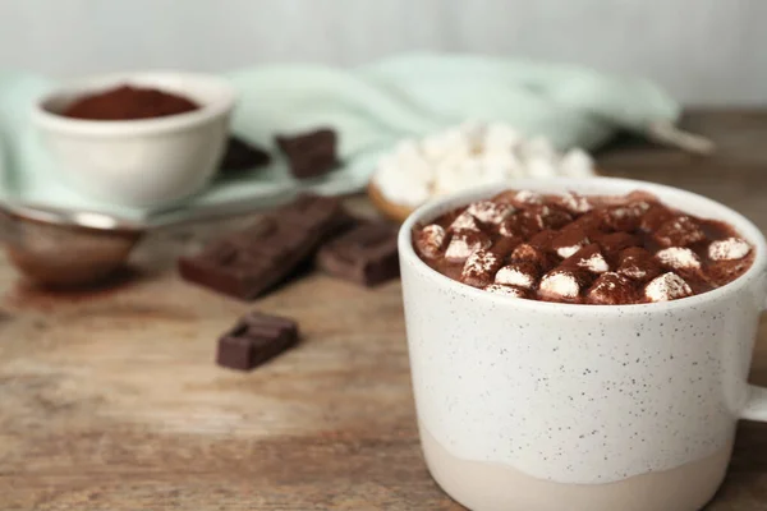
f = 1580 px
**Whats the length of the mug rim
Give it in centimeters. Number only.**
10.1

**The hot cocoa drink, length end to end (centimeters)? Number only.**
9.1

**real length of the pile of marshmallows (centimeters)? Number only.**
7.8

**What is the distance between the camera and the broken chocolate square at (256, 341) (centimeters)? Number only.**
50.2

